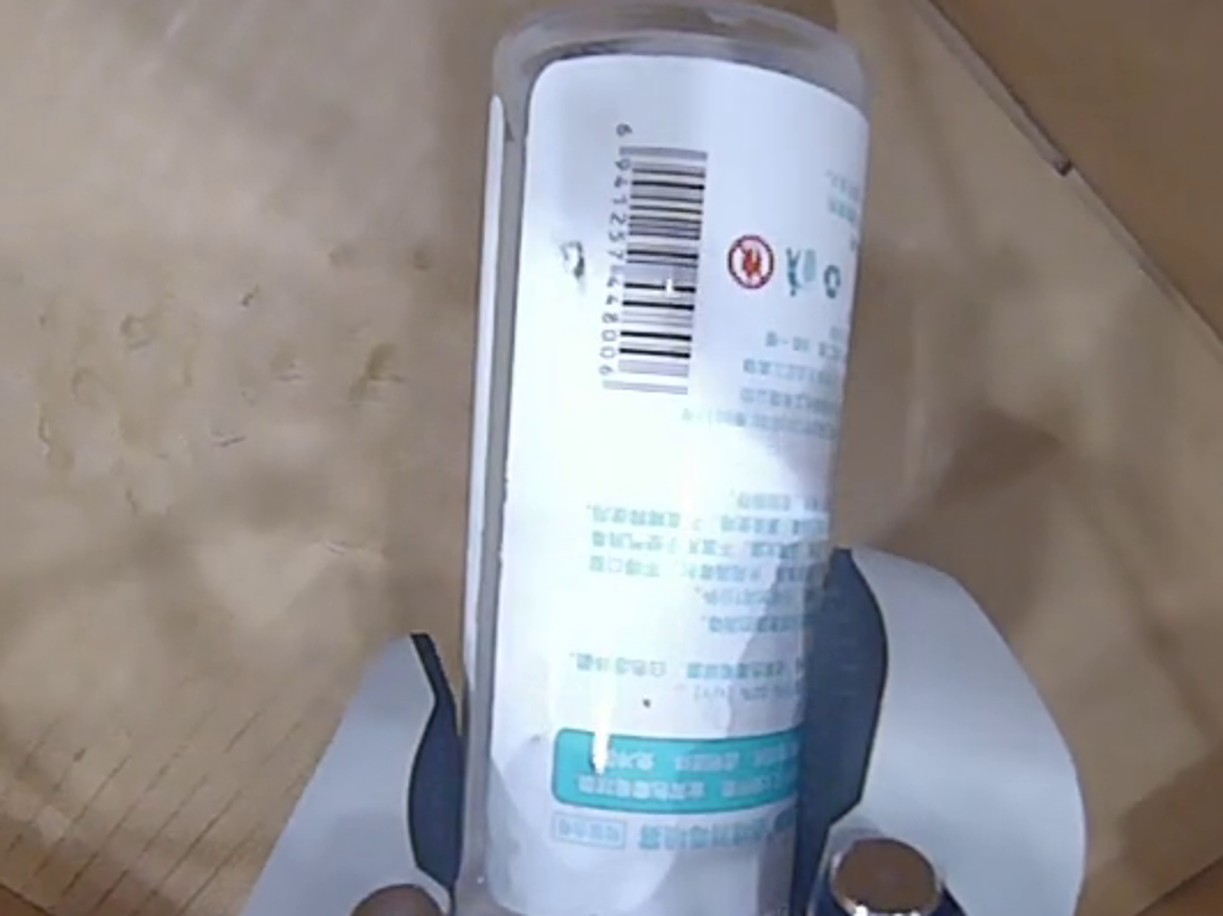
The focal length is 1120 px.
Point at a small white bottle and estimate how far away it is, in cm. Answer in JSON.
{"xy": [679, 158], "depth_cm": 9.3}
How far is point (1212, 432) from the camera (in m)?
0.170
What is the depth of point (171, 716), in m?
0.195
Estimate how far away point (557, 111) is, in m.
0.095
